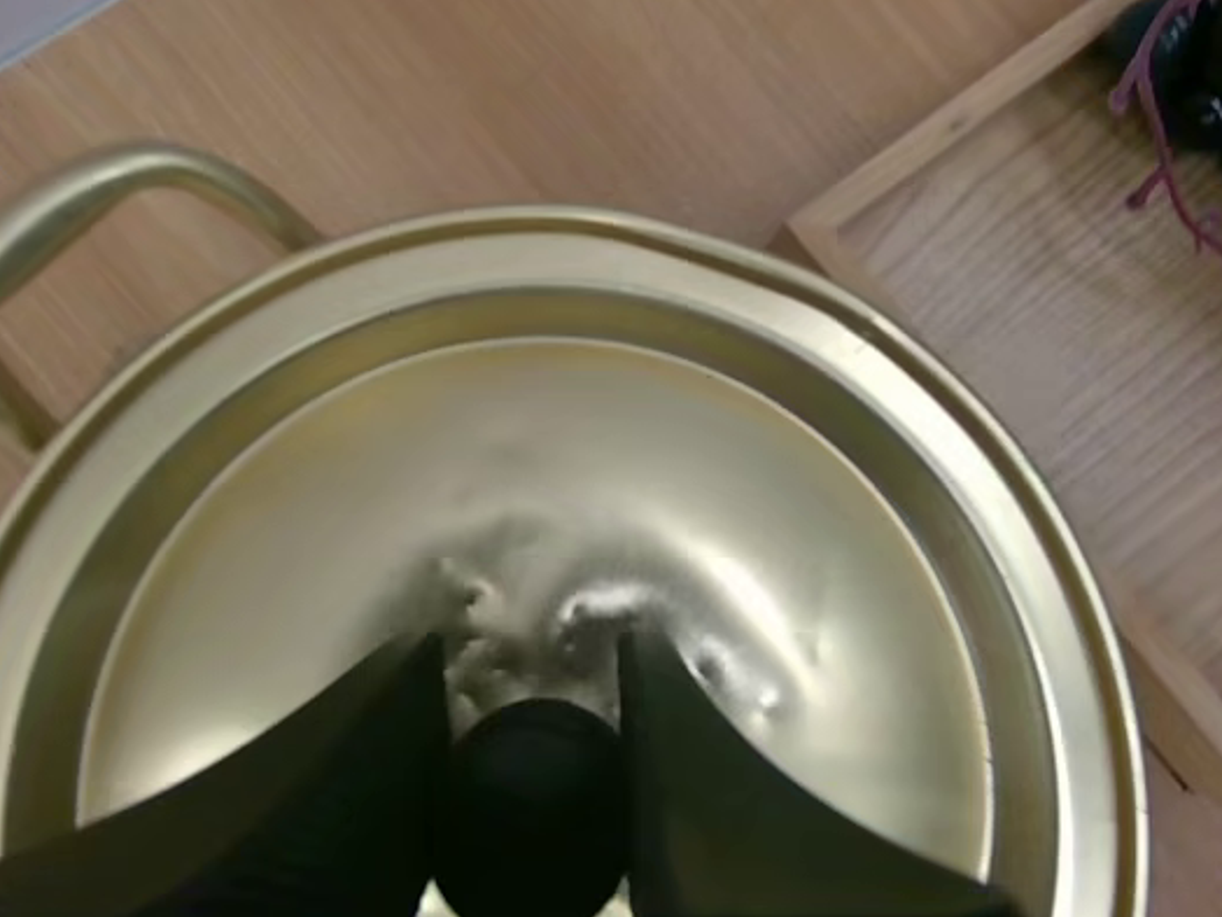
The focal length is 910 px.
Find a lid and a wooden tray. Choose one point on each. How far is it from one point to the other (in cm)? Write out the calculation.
Lid: pixel (537, 432), depth ≈ 14.0 cm
Wooden tray: pixel (1181, 393), depth ≈ 21.5 cm
Offset across the image ≈ 14.6 cm
Depth offset = 21.5 - 14.0 = 7.5 cm
Straight-line distance = √(offset across the image² + depth offset²) = √(14.6² + 7.5²) = 16.4 cm
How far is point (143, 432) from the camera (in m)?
0.130
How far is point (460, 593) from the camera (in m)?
0.136
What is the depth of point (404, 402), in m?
0.140
